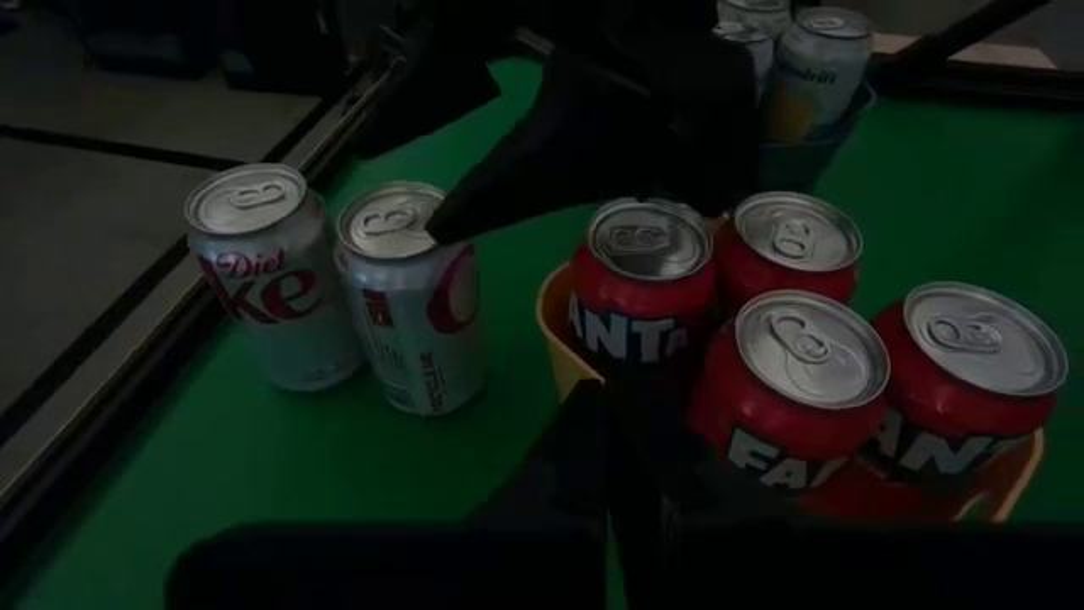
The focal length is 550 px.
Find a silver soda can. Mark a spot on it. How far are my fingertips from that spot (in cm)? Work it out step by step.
Where the fingertips would meet: pixel (596, 406), depth ≈ 11.0 cm
Silver soda can: pixel (825, 44), depth ≈ 39.5 cm
Forward = object depth - fingertip depth = 39.5 - 11.0 = 28.5 cm
Right of the fingertips ≈ 19.3 cm
Down from the fingertips ≈ -21.2 cm
Distance = sqrt(forward^2 + right^2 + down^2) = sqrt(28.5^2 + 19.3^2 + (-21.2)^2) = 40.4 cm
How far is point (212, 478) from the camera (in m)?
0.295
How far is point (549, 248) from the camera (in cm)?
42.3
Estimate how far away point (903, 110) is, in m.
0.575
